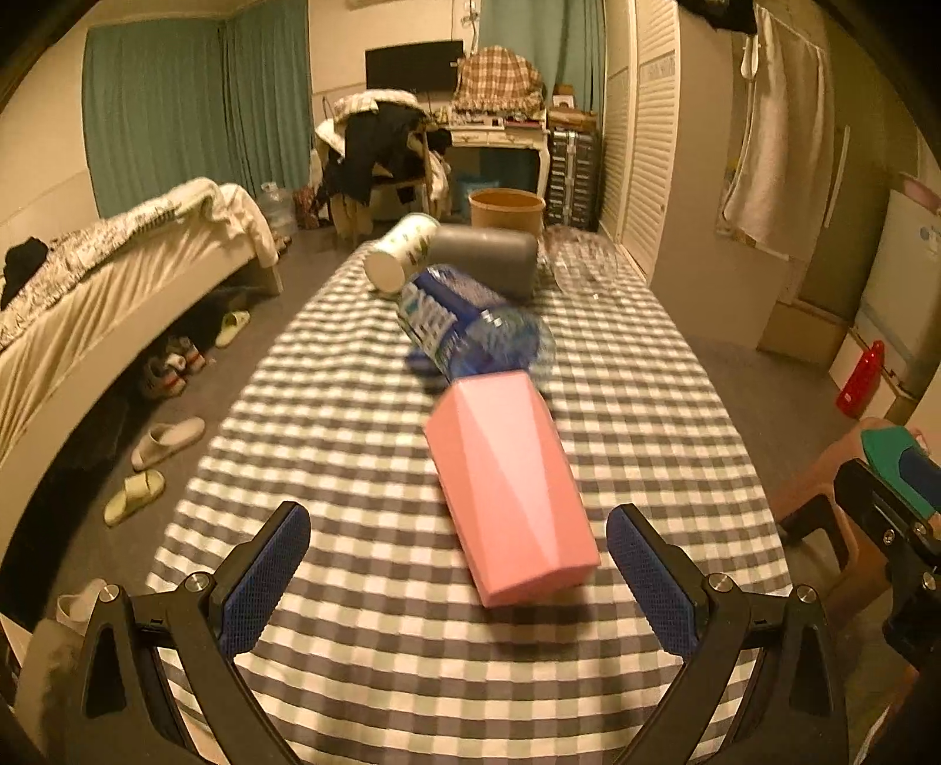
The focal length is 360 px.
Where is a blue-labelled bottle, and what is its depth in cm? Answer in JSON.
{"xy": [469, 330], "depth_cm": 21.0}
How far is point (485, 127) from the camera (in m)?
1.765
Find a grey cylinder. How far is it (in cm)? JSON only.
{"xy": [498, 259], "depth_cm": 32.0}
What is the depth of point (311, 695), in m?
0.113
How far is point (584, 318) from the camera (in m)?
0.334
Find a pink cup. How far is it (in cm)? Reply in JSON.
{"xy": [511, 492], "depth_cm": 13.8}
